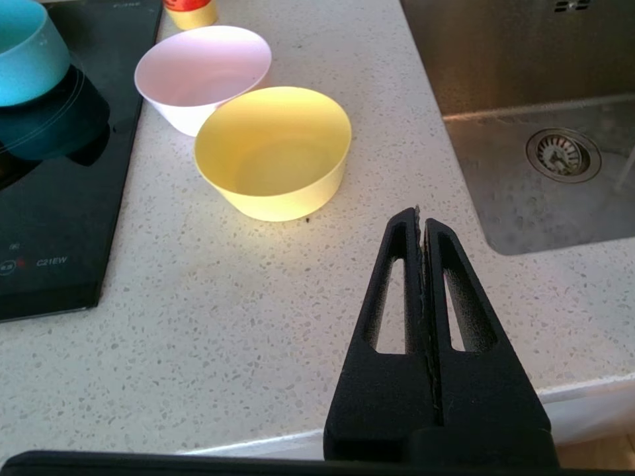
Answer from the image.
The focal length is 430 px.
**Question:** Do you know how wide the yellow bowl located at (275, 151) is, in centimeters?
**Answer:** 11.4 cm

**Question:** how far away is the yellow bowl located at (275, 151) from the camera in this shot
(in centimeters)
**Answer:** 36.7 cm

